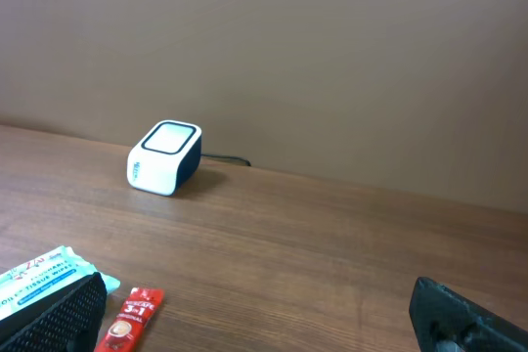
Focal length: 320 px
Input: If the photo is revealed on screen with a downward wipe, which of the white barcode scanner or the red stick sachet at <142, 302> shows up first?
Output: The white barcode scanner
Input: If I nudge the white barcode scanner horizontally to decrease its separation from the gripper, does it move left or right?
Output: Right
Input: If you crop this photo a little at a time from the bottom edge, which of the red stick sachet at <142, 302> or the white barcode scanner gets cut off first?
Output: The red stick sachet
Input: If depth is the z coordinate along the optical axis, pointing away from the lens, is the depth of the red stick sachet at <142, 302> lower than that of the white barcode scanner?
Output: Yes
Input: Moving straight at a fixed speed, which of the white barcode scanner or the red stick sachet at <142, 302> would take the camera more seconds to touch?
Output: The white barcode scanner
Input: Splitting the image down the middle and listing items per half, on which half's list, left or right, does the white barcode scanner appear?
Output: Left
